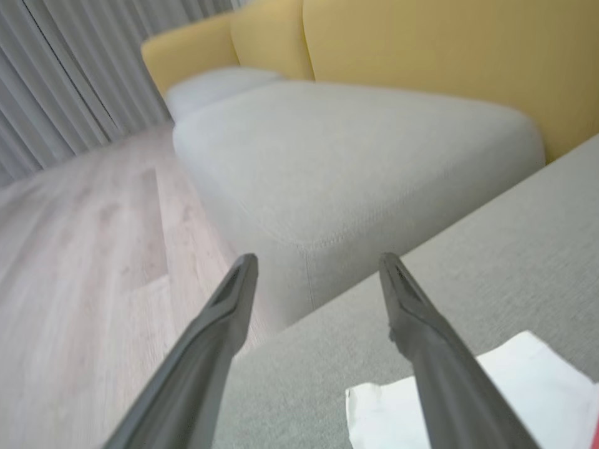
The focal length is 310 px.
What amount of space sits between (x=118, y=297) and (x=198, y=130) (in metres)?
0.584

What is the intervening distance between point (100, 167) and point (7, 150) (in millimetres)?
1098

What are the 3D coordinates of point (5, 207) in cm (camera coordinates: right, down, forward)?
(-204.8, -11.6, 215.9)

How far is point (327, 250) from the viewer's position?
411 mm

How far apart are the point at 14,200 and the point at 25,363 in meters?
1.984

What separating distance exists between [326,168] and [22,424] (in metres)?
0.910

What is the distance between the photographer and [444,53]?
71.2 cm

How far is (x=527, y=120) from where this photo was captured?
21.61 inches

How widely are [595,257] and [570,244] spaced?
0.021 m

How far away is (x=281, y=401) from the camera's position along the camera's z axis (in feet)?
0.684

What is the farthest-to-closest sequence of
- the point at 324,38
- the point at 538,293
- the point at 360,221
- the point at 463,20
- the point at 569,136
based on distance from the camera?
the point at 324,38
the point at 463,20
the point at 569,136
the point at 360,221
the point at 538,293

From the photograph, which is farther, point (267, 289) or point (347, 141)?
point (347, 141)

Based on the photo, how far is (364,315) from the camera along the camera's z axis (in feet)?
0.819

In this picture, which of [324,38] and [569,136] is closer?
[569,136]

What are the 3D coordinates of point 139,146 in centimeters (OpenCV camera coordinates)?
(-127.7, -62.6, 251.9)

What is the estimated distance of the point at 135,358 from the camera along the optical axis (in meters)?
0.762

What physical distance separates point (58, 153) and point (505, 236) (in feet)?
11.577

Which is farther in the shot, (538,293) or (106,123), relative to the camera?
(106,123)

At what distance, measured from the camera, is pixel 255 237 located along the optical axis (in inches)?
19.49

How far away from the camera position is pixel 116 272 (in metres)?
1.108

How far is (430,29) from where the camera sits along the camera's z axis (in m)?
0.719

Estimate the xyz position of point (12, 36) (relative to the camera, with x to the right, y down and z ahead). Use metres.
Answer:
(-2.220, -1.460, 2.390)

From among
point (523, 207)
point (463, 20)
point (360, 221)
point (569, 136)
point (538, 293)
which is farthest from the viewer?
point (463, 20)
